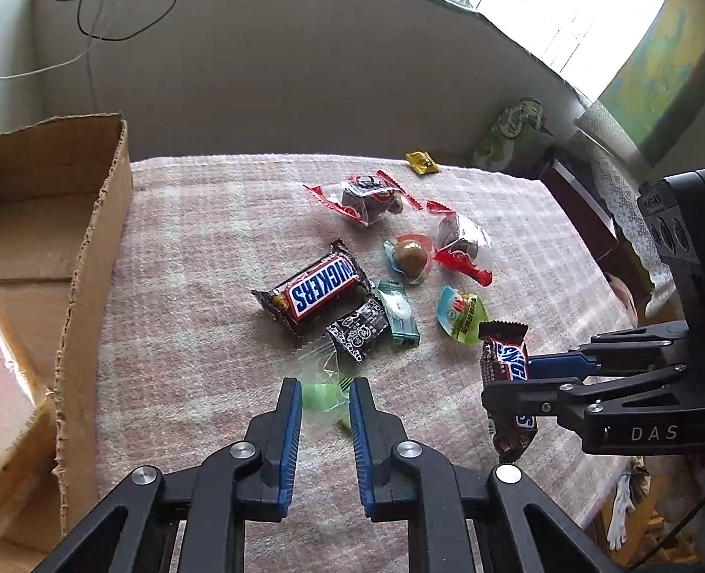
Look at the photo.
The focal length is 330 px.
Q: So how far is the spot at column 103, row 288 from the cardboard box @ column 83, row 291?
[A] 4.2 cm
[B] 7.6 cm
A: [A] 4.2 cm
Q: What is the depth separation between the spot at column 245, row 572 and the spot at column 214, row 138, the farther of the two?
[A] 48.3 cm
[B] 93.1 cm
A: [A] 48.3 cm
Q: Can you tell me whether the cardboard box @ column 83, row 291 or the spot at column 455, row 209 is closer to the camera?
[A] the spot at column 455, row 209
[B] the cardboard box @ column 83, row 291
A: [B] the cardboard box @ column 83, row 291
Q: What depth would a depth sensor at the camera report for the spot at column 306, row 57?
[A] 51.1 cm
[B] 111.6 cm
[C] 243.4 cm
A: [A] 51.1 cm
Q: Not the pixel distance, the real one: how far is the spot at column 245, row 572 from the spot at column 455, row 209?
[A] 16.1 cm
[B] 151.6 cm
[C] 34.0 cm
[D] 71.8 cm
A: [C] 34.0 cm
